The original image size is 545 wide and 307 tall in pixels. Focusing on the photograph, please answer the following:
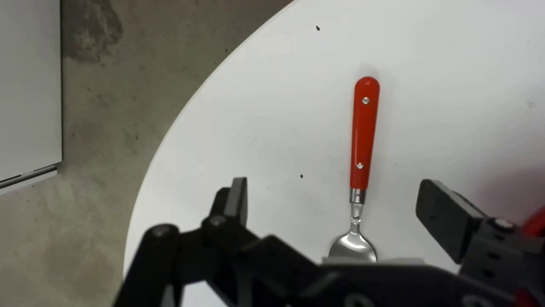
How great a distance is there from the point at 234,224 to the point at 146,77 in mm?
1206

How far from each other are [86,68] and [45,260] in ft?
3.669

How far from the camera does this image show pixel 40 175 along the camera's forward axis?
1443 mm

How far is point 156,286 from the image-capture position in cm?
8.5

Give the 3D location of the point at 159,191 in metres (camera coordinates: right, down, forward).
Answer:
(-0.119, 0.040, 0.333)

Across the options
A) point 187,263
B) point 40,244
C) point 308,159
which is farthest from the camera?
point 40,244

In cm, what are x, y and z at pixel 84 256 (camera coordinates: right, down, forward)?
(-95.0, 52.3, 158.9)

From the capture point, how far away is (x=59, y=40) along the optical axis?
1270 mm

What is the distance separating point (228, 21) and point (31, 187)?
1349mm

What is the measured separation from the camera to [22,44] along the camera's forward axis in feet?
3.796

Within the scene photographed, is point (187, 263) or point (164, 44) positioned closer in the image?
point (187, 263)

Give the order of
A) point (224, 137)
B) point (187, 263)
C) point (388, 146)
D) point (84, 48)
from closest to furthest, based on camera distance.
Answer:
point (187, 263) → point (388, 146) → point (224, 137) → point (84, 48)

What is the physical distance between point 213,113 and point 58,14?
1.329m

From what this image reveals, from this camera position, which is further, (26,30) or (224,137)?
(26,30)

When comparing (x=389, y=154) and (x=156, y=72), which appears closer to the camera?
(x=389, y=154)

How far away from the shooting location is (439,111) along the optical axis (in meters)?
0.224

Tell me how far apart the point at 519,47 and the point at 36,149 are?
64.83 inches

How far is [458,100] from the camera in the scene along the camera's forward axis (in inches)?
8.60

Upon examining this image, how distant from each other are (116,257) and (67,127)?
2.136 ft

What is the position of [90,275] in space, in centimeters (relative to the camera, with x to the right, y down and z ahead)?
(-93.6, 62.4, 161.0)

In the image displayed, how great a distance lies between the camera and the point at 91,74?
126.4 centimetres

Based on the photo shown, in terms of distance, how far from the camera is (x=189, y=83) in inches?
44.41

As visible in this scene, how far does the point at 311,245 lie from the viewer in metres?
0.289
